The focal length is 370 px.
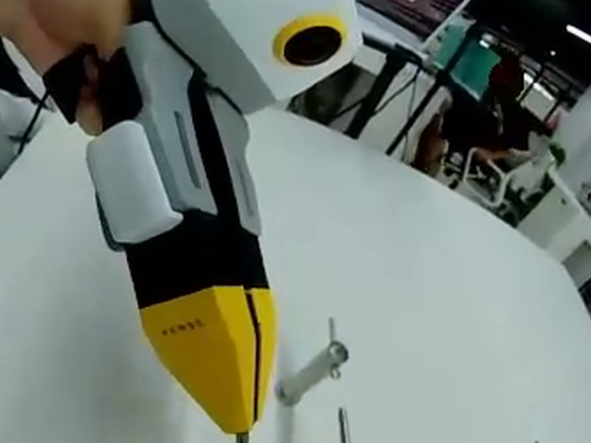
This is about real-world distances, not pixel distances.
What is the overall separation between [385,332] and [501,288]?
30.7 centimetres

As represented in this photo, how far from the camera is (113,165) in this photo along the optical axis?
0.087 metres

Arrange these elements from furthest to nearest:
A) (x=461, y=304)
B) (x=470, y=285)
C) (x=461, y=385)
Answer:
(x=470, y=285)
(x=461, y=304)
(x=461, y=385)

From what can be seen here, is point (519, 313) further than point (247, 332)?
Yes

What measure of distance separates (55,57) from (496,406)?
0.446 meters

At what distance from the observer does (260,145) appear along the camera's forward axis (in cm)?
44.0

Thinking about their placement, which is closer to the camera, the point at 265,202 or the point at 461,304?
the point at 265,202

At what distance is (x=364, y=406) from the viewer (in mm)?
245

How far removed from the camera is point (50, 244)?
21.9cm

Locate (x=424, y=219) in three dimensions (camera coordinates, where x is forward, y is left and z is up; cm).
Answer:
(51.3, -18.4, 0.8)

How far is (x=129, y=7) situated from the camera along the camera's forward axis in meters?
0.104

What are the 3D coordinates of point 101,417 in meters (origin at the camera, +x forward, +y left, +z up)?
(0.158, 0.101, -0.103)

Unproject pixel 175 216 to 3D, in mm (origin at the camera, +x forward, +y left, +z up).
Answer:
(91, 30, 2)

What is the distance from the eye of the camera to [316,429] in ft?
0.706

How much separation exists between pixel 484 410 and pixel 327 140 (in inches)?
16.05

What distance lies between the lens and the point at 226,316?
0.093 meters

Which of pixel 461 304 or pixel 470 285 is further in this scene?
pixel 470 285

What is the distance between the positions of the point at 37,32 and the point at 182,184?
0.312 ft

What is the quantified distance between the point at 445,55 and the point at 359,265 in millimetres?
1699

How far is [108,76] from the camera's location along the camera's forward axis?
95 millimetres

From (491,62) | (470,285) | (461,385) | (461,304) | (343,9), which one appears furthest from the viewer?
(491,62)

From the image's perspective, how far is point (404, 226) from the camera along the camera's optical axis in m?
0.466
